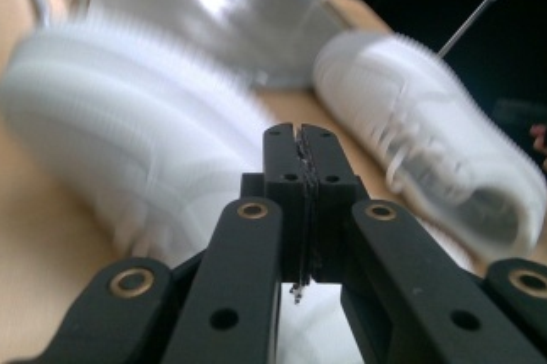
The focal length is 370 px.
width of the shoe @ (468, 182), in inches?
Roughly 4.7 inches.
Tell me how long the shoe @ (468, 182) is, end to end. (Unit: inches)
around 10.5 inches
